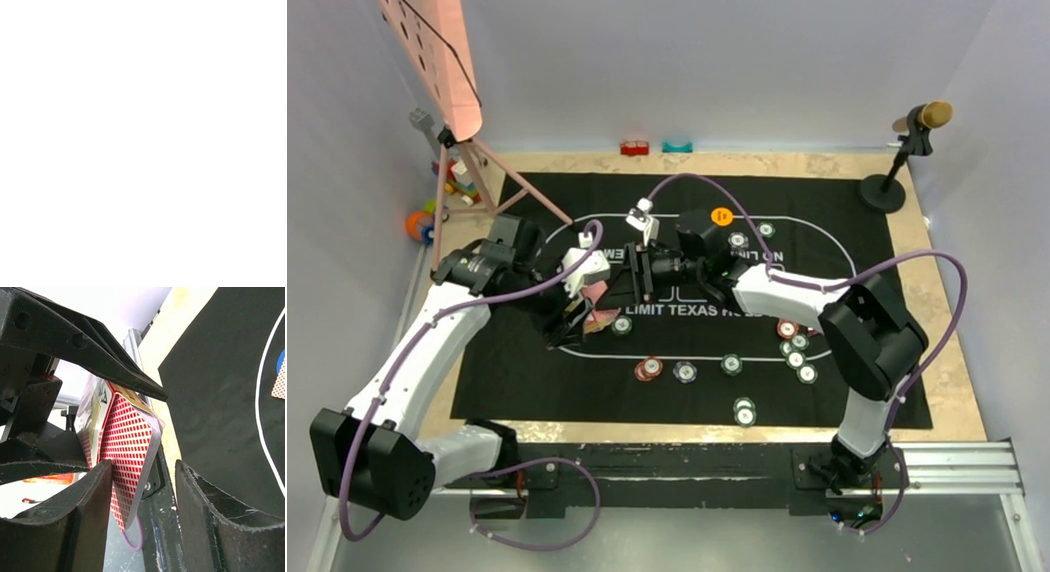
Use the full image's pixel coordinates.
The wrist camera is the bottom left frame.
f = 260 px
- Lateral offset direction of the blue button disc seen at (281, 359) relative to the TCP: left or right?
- Right.
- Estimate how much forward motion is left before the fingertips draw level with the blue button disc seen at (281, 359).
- Approx. 15.6 centimetres.
